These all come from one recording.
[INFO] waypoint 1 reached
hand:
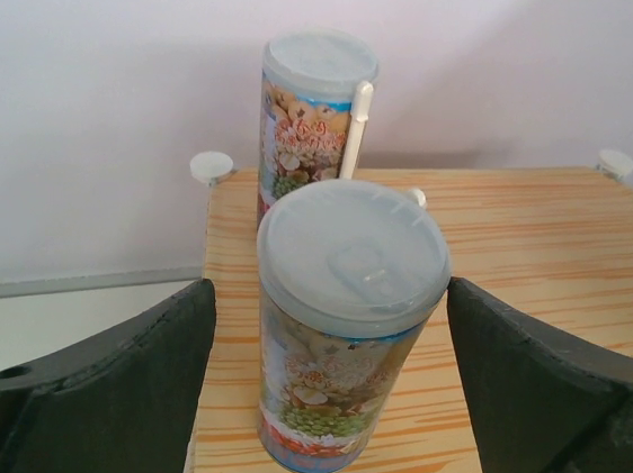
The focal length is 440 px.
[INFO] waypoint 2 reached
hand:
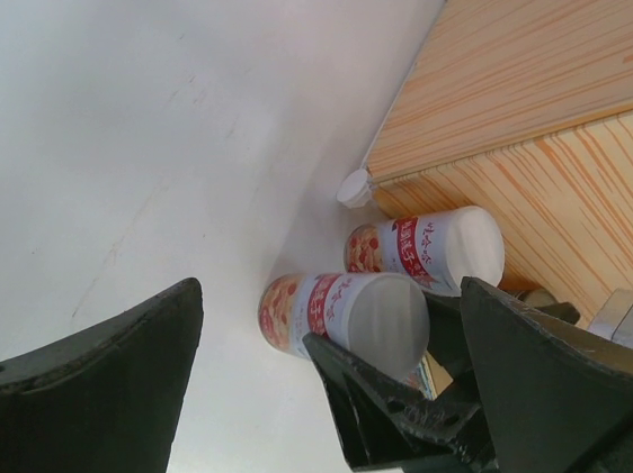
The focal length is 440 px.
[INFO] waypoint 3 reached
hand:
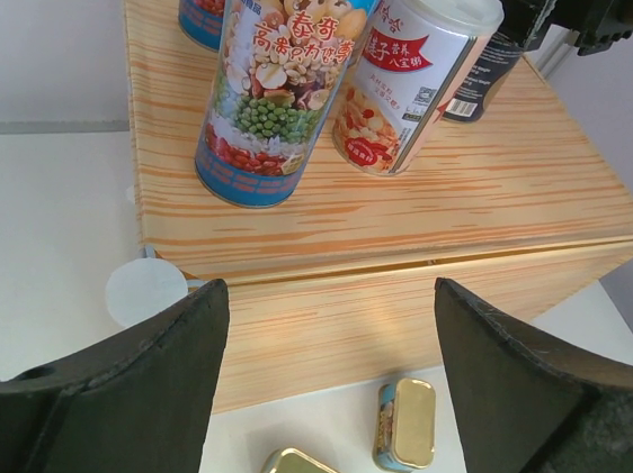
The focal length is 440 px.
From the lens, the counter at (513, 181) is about 34.8 centimeters away.
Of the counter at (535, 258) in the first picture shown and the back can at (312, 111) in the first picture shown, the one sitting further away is the counter.
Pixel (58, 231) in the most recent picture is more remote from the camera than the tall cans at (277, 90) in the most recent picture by 35.7 centimeters.
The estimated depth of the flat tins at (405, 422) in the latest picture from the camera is 48.4 centimeters.
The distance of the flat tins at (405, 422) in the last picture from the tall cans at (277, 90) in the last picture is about 41.4 centimeters.
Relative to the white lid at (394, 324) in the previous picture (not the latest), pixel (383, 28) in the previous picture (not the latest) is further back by 18.0 centimeters.
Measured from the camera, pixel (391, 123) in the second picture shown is 40.2 centimeters away.
